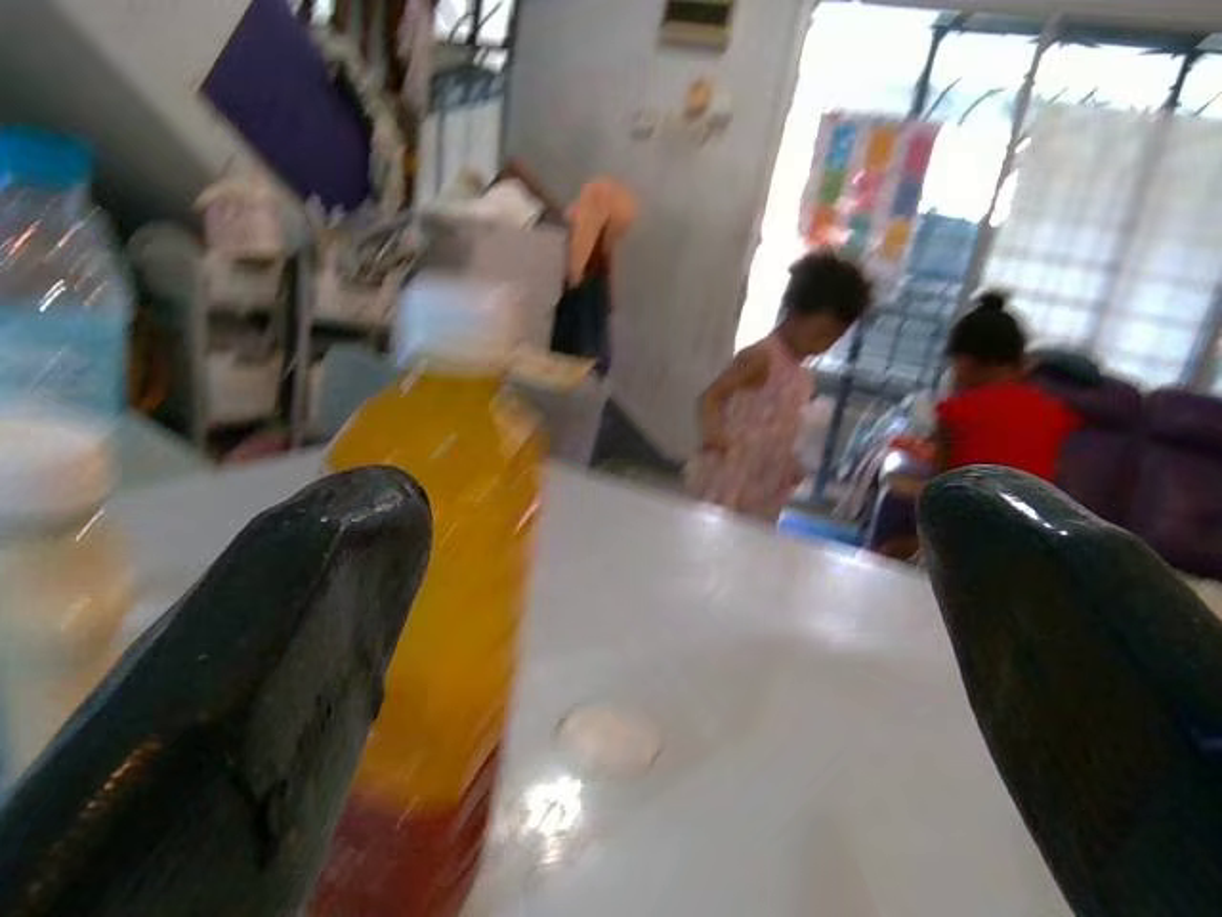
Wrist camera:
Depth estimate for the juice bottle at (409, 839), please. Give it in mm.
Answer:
208
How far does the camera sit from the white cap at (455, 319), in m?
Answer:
0.186
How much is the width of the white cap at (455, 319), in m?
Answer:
0.021
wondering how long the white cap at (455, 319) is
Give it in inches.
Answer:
1.2
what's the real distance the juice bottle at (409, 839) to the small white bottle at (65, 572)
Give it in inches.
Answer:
4.5
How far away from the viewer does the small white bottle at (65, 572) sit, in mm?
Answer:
200
